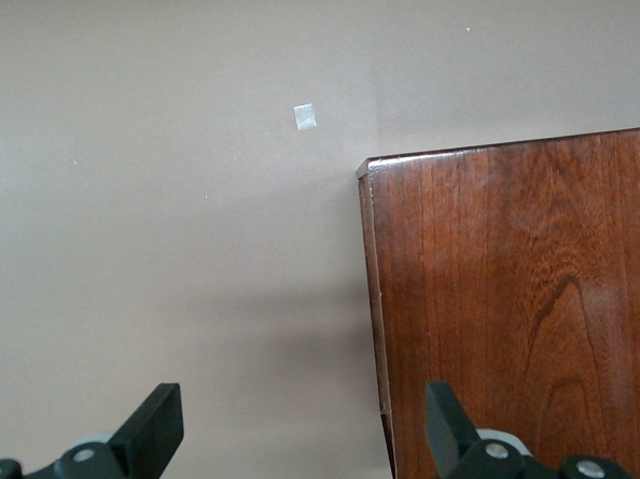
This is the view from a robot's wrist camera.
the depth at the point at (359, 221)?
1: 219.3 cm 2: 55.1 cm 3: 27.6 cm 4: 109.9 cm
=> 2: 55.1 cm
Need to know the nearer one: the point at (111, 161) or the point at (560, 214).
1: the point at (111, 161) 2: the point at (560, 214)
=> 2: the point at (560, 214)
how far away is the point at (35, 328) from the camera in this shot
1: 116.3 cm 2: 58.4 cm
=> 2: 58.4 cm
